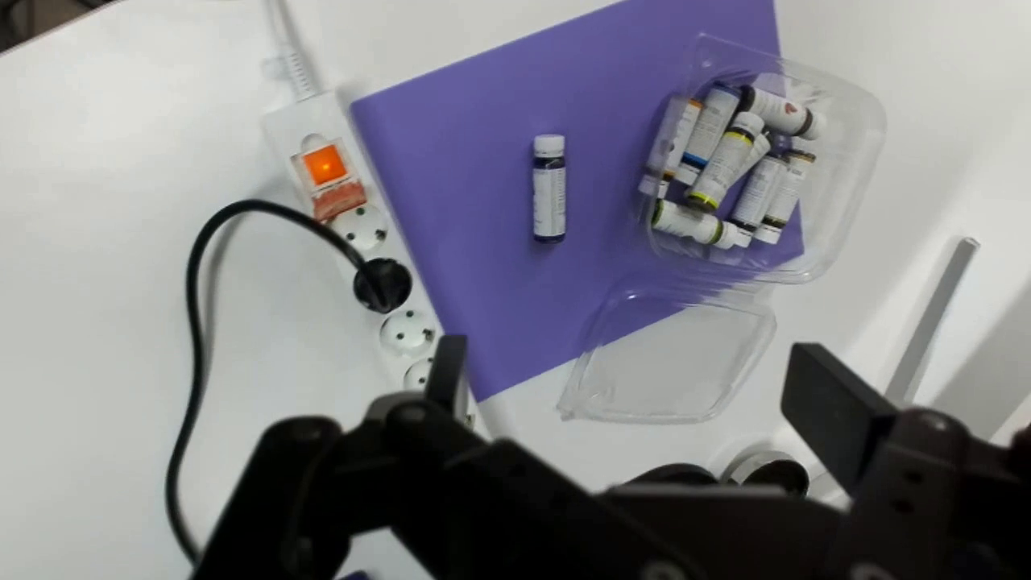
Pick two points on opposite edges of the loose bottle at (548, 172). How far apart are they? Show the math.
True span ≈ 7.8 cm
Edge pixels: (548, 134), (550, 242)
Span in pixels = √((550 - 548)² + (242 - 134)²) = 108 px
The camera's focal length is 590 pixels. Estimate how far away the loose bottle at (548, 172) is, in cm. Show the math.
Distance from the camera = focal length × true span / span in pixels = 590 × 7.8 / 108 = 42.6 cm
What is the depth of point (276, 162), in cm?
39.6
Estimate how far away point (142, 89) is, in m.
0.363
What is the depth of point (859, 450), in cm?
12.7
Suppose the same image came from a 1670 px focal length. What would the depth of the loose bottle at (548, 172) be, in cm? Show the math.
Distance from the camera = focal length × true span / span in pixels = 1670 × 7.8 / 108 = 120.6 cm
